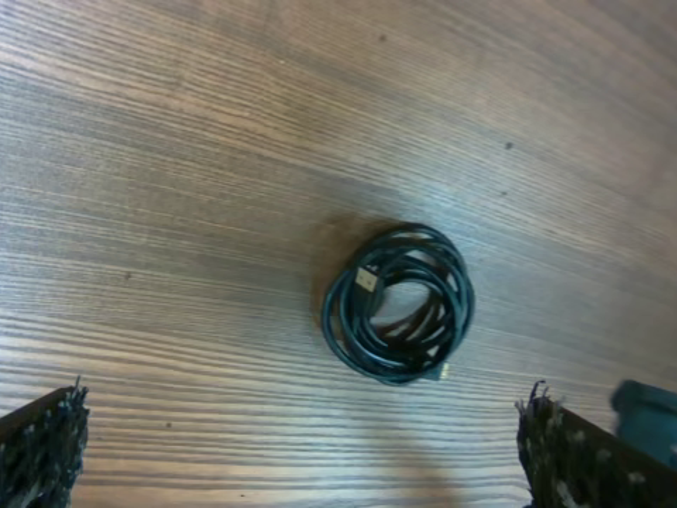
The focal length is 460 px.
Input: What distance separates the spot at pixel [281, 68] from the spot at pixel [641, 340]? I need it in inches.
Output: 17.3 in
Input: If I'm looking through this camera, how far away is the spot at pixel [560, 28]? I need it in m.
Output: 0.307 m
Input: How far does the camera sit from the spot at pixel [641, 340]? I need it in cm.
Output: 46.7 cm
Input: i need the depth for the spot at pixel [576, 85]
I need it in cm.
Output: 32.8 cm
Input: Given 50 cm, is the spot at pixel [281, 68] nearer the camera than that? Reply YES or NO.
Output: YES
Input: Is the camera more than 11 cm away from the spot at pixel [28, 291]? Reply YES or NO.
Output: YES
